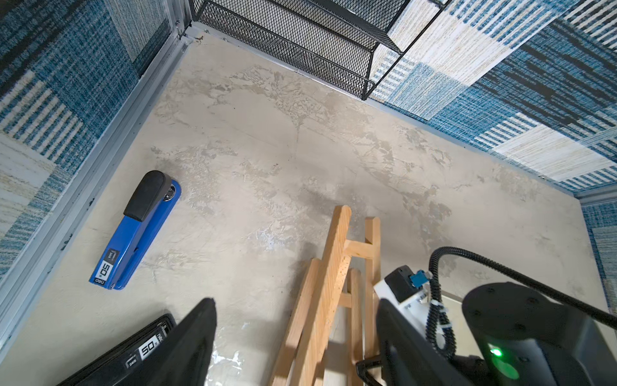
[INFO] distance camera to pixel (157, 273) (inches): 11.9
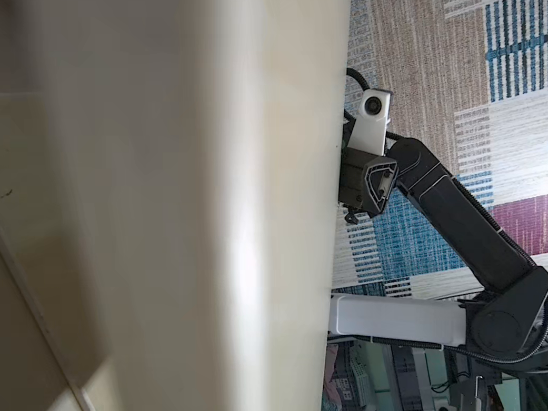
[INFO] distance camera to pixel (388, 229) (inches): 31.3
